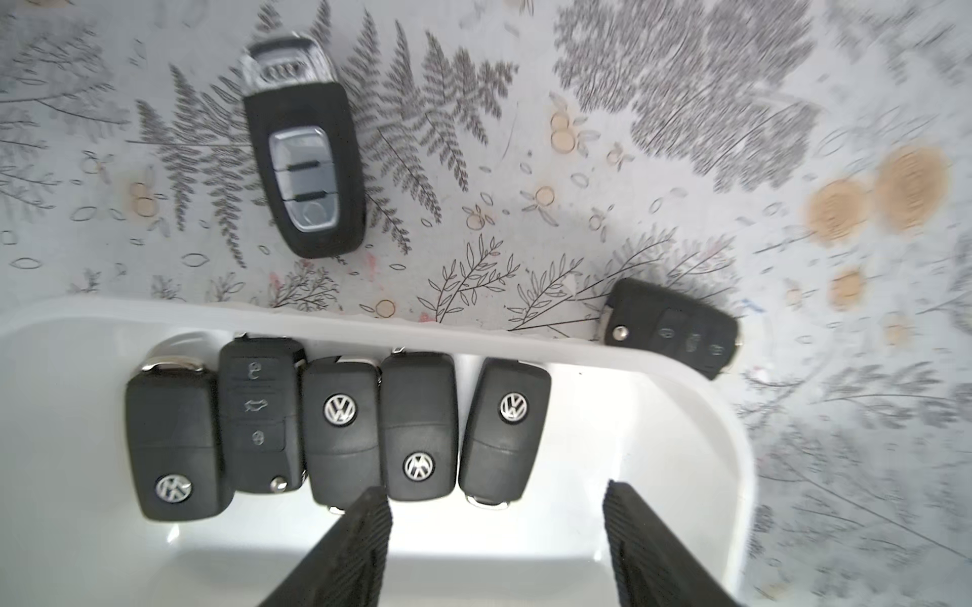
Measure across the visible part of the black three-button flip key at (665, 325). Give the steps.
True size ~ 6.4 cm
Opposite edges: (607, 306), (736, 350)
Size in the image = sqrt((736 - 607)**2 + (350 - 306)**2) = 136 px
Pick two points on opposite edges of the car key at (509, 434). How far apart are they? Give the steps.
True size ~ 3.4 cm
Opposite edges: (466, 424), (540, 442)
Size in the image = sqrt((540 - 466)**2 + (442 - 424)**2) = 76 px
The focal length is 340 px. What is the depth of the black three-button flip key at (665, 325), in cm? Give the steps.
Depth = focal length * true size / size in the image = 340 * 6.4 / 136 = 16.0 cm
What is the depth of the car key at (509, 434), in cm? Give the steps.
Depth = focal length * true size / size in the image = 340 * 3.4 / 76 = 15.2 cm
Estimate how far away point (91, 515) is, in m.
0.129
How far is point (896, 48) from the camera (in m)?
0.158
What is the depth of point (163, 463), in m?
0.140
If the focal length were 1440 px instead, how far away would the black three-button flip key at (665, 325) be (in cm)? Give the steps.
Depth = focal length * true size / size in the image = 1440 * 6.4 / 136 = 67.8 cm
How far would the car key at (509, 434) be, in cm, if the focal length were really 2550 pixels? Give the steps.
Depth = focal length * true size / size in the image = 2550 * 3.4 / 76 = 114.1 cm
